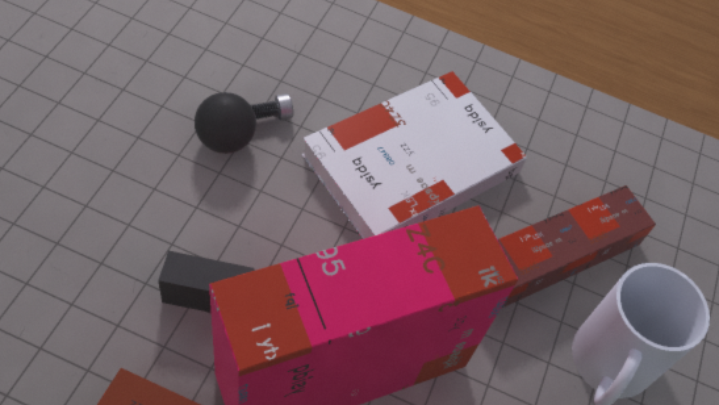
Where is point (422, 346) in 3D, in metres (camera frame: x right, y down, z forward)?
(0.047, 0.106, 0.617)

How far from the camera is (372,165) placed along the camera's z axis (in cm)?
77.8

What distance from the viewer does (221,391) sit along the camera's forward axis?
66.6 cm

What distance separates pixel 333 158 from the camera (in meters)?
0.777

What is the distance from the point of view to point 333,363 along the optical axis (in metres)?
0.572

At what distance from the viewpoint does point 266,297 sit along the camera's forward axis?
1.784 ft

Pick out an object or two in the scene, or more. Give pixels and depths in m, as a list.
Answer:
- ball [225, 122]: 0.755 m
- box [575, 241]: 0.744 m
- block [193, 279]: 0.680 m
- book [412, 157]: 0.789 m

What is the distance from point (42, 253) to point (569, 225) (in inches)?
18.15

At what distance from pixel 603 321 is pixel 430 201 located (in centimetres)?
19.0

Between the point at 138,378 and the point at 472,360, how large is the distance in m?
0.274

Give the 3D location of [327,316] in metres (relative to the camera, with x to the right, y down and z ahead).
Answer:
(-0.020, 0.073, 0.542)

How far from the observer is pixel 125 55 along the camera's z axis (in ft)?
2.779

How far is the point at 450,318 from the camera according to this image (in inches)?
23.16

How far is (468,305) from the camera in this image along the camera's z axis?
0.580 meters

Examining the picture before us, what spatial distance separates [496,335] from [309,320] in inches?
9.75
